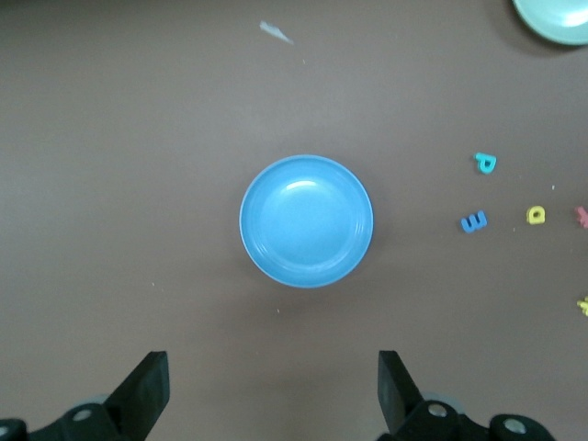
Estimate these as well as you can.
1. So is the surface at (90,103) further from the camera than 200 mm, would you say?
Yes
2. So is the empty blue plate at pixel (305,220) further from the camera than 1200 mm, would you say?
No
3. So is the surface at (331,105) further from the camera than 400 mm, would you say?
Yes
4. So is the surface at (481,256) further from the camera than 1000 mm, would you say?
No
